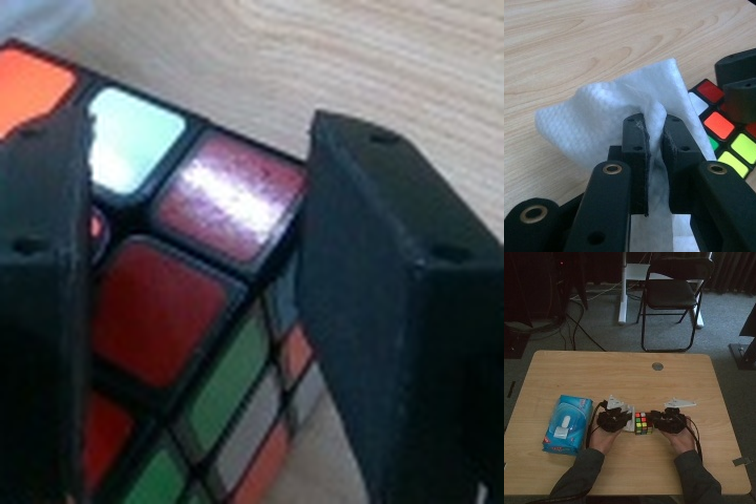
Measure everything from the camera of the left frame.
Q1. need distance the point at [258, 266] to the cube near [144, 279]
A1. 0.5 in

Q2. So how far away from us is the point at [258, 266] in this picture?
A2. 3.7 in

Q3. What distance separates the cube near [144, 279] from the camera?
A3. 3.7 in

Q4. How far away does the point at [182, 253] sit from the point where this was shot?
A4. 3.7 in

